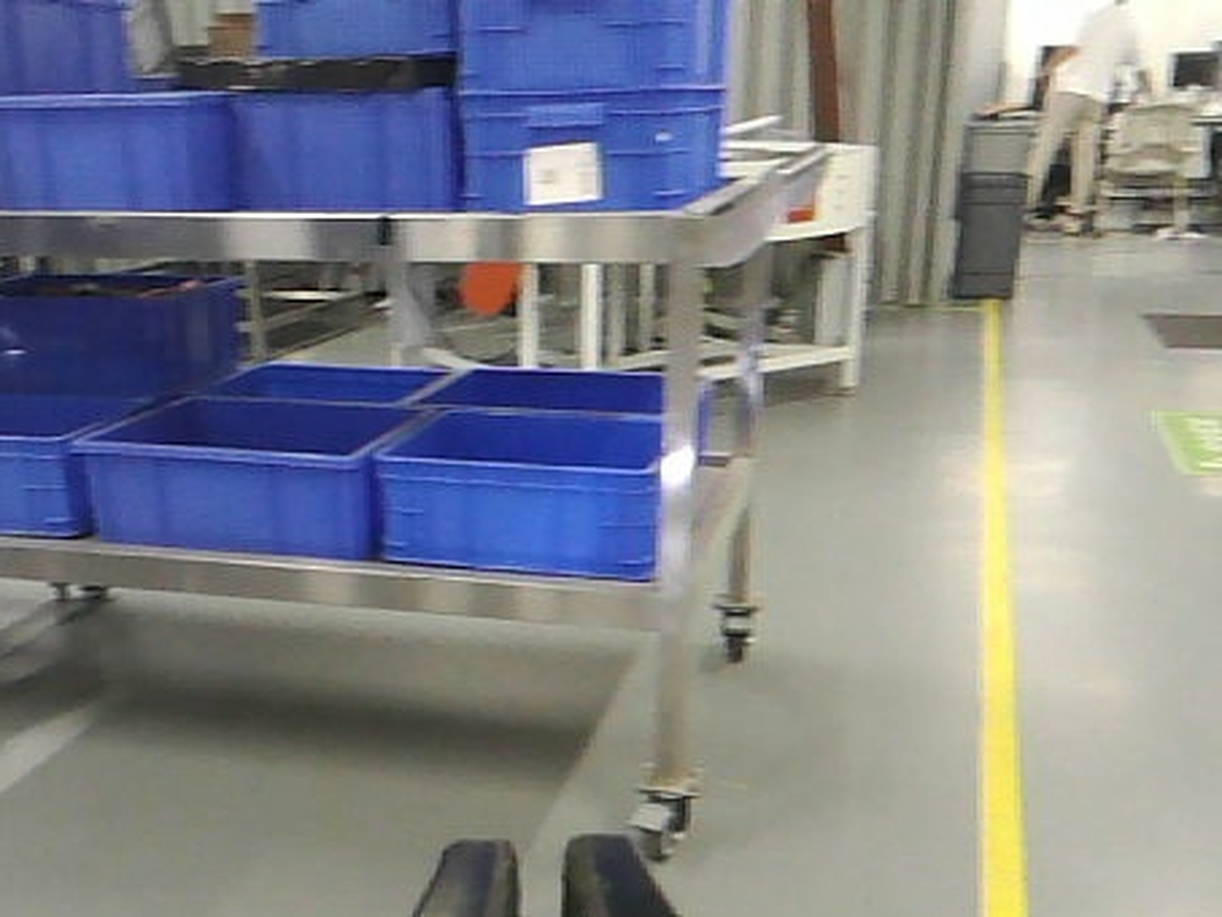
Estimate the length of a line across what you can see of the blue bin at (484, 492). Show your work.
Real size ≈ 41.3 cm
Endpoints: (380, 488), (660, 499)
Size in the image = sqrt((660 - 380)^2 + (499 - 488)^2) = 280 px
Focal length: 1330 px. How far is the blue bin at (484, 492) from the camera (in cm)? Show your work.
Distance from the camera = focal length * real size / size in the image = 1330 * 41.3 / 280 = 196.2 cm
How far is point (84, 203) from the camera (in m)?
1.927
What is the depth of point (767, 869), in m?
1.844
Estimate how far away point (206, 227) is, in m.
1.805
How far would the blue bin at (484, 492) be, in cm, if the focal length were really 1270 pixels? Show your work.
Distance from the camera = focal length * real size / size in the image = 1270 * 41.3 / 280 = 187.3 cm
